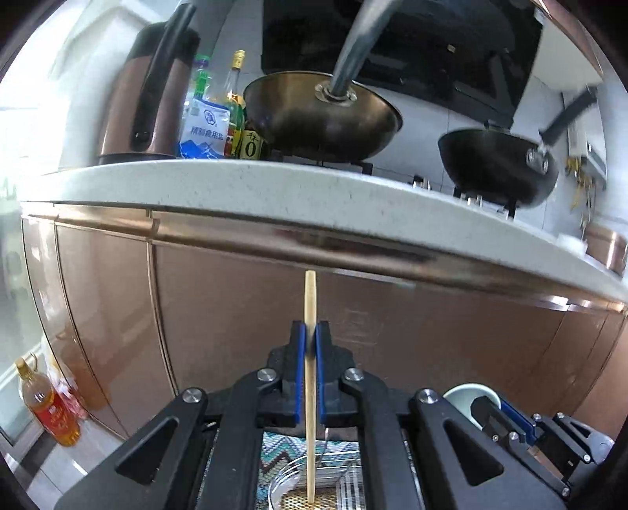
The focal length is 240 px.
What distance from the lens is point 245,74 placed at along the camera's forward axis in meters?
0.624

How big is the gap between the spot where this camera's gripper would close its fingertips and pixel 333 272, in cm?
8.2

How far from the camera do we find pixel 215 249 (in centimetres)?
20.8

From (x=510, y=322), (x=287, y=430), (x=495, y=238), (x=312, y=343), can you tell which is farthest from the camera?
(x=287, y=430)

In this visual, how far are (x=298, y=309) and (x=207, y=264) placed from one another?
0.096 metres

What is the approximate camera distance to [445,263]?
0.637 feet

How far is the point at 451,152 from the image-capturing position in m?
0.410

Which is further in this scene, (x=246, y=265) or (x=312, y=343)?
(x=246, y=265)

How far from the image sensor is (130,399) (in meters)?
0.317

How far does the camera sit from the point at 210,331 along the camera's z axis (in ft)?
0.779

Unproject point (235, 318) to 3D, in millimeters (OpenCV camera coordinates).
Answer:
(-76, 54, 229)

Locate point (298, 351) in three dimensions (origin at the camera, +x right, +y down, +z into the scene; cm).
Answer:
(-0.5, 3.6, 9.4)

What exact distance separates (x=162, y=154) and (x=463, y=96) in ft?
2.821

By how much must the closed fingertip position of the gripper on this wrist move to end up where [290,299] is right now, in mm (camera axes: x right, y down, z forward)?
(-19, -3, 87)

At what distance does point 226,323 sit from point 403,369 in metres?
0.197

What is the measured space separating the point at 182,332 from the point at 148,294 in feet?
0.198

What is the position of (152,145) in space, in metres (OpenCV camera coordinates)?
(-0.220, -0.165, 0.252)

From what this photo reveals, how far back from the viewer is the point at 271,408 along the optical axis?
0.067 meters

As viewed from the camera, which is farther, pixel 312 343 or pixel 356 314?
pixel 356 314

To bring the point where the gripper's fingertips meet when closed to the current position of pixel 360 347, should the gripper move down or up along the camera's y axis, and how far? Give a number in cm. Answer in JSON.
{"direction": "down", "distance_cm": 4.9}

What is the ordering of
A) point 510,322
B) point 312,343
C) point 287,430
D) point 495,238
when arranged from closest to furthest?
point 312,343 < point 495,238 < point 510,322 < point 287,430

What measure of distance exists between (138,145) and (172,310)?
0.227m

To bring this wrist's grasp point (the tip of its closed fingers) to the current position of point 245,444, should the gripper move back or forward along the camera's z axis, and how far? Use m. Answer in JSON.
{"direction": "back", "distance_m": 0.081}

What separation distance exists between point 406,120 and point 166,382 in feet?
2.983

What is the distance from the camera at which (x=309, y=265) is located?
0.205 m

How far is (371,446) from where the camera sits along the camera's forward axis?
4.7 centimetres

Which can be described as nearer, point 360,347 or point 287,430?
point 360,347
